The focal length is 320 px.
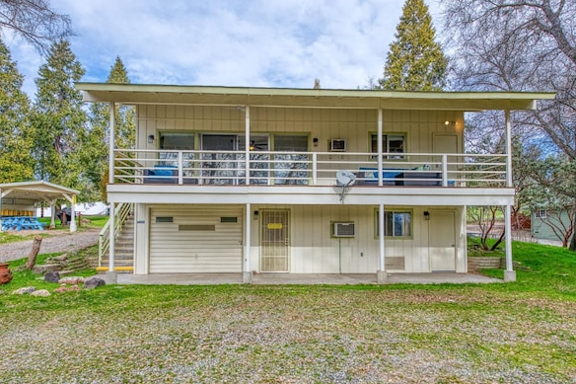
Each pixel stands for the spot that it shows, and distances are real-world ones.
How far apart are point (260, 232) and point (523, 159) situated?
10212 mm

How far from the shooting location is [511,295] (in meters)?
7.08

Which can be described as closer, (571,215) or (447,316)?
(447,316)

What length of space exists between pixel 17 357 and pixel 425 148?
1057 cm

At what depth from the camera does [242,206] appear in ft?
32.0

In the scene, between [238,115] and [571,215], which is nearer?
[238,115]

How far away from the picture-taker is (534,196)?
12.3 meters

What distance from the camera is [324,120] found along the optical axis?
1002 centimetres

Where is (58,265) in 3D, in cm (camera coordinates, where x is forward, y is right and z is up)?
(914, -665, -211)

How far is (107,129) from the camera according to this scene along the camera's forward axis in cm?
2806

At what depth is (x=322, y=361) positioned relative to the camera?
379 centimetres

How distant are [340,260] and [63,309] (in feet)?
23.0

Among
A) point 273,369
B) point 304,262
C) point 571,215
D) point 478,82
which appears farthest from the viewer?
point 571,215

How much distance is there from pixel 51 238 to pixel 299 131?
1550cm

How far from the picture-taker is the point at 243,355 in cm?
393

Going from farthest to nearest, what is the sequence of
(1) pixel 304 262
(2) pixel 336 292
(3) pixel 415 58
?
1. (3) pixel 415 58
2. (1) pixel 304 262
3. (2) pixel 336 292

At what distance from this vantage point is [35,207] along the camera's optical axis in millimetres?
26157

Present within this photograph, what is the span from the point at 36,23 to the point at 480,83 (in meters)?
15.7

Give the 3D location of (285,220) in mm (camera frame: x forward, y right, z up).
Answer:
(9845, -86, -875)

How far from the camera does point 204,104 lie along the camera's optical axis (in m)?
8.41

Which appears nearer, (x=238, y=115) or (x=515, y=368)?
(x=515, y=368)

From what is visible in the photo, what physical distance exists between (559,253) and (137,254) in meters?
14.7

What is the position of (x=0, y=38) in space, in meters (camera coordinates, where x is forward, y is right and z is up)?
(10.03, -9.06, 4.81)
